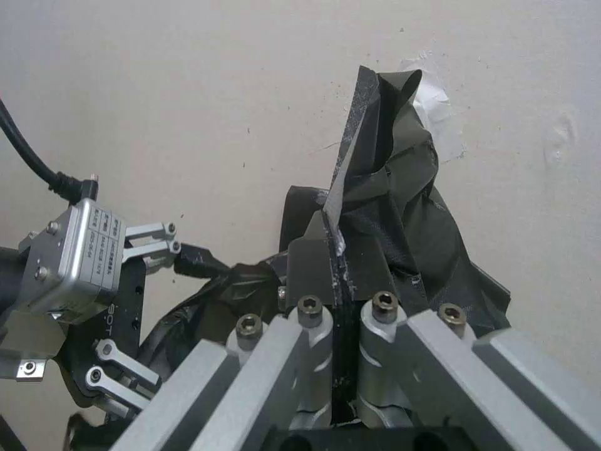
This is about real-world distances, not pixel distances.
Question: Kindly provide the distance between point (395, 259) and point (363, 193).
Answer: 27 mm

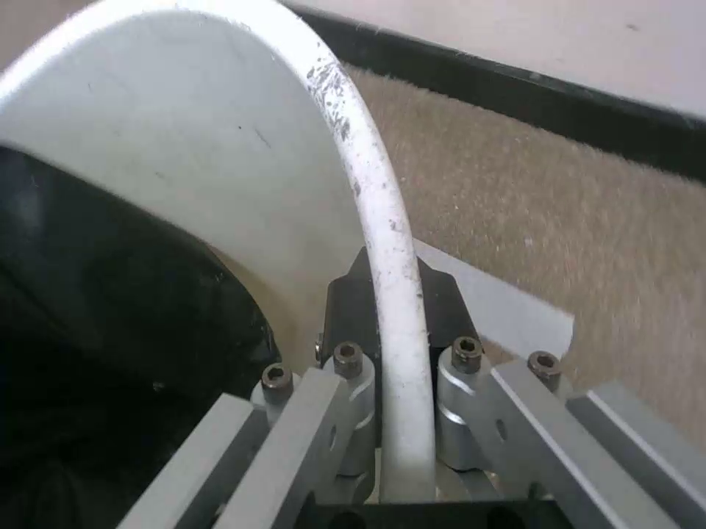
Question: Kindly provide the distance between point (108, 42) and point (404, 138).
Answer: 370 mm

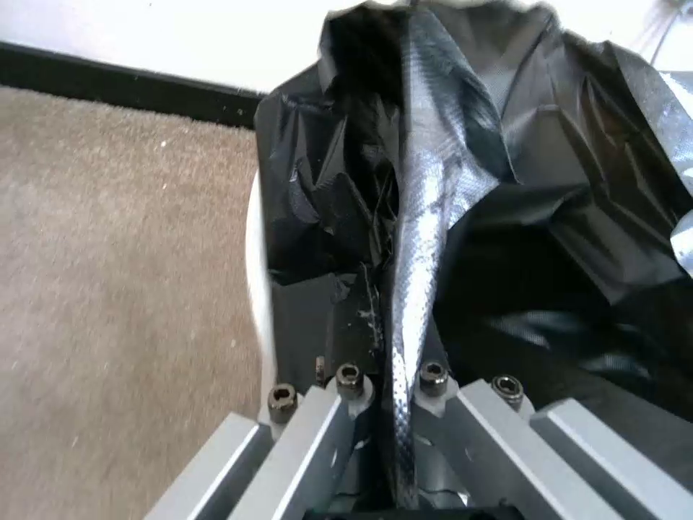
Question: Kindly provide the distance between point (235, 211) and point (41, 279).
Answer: 233 mm

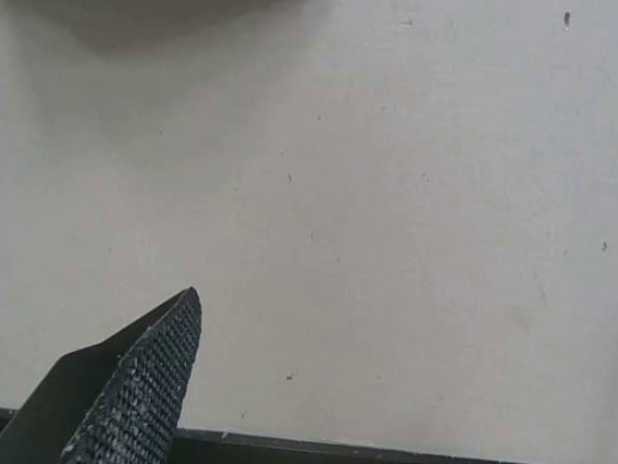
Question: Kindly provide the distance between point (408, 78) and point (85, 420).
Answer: 350 mm

